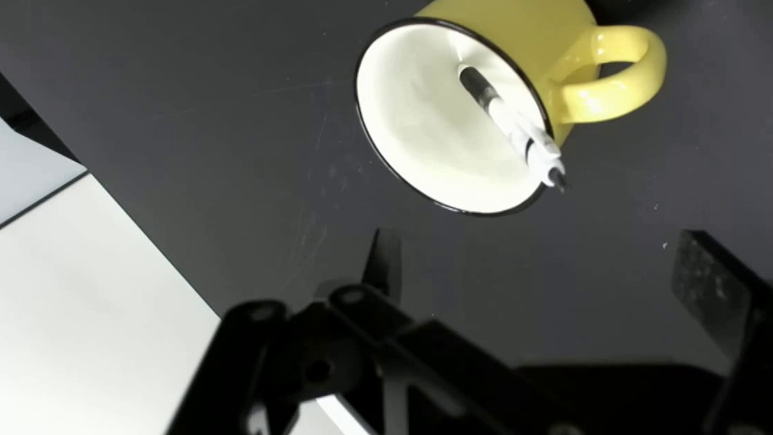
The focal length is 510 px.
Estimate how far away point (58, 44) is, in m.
0.55
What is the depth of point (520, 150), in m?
0.19
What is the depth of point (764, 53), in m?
0.22
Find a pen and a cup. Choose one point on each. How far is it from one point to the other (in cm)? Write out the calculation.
Pen: pixel (534, 145), depth ≈ 18.5 cm
Cup: pixel (508, 25), depth ≈ 19.1 cm
Gap in the image plane ≈ 4.6 cm
Depth gap = 19.1 - 18.5 = 0.6 cm
Total distance = sqrt(gap in the image plane^2 + depth gap^2) = sqrt(4.6^2 + 0.6^2) = 4.6 cm
